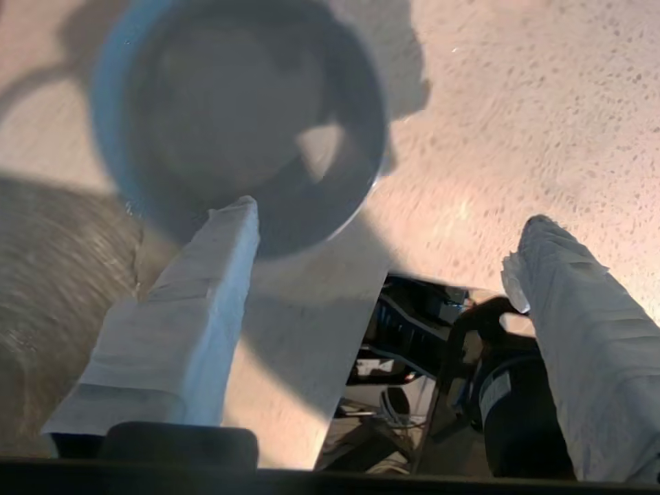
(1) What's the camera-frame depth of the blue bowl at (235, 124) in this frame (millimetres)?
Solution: Roughly 233 mm.
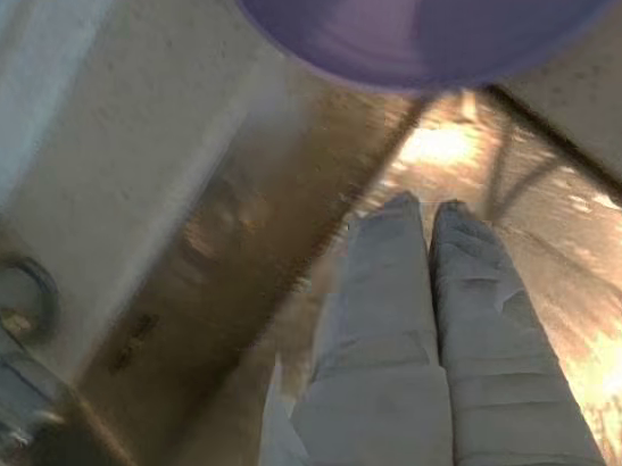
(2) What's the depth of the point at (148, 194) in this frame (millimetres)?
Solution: Roughly 391 mm.
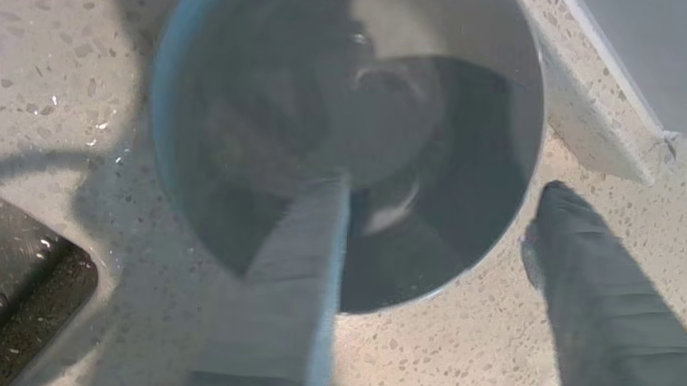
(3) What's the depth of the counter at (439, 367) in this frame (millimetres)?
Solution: Roughly 229 mm.
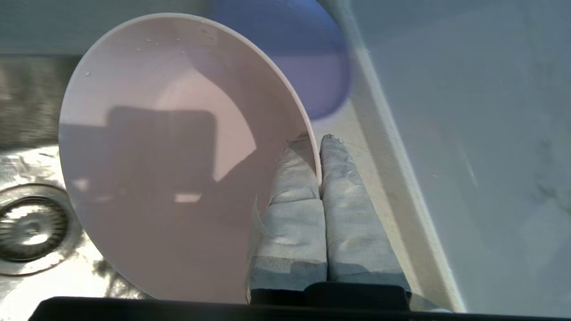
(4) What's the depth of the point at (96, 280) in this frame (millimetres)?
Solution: Roughly 399 mm.
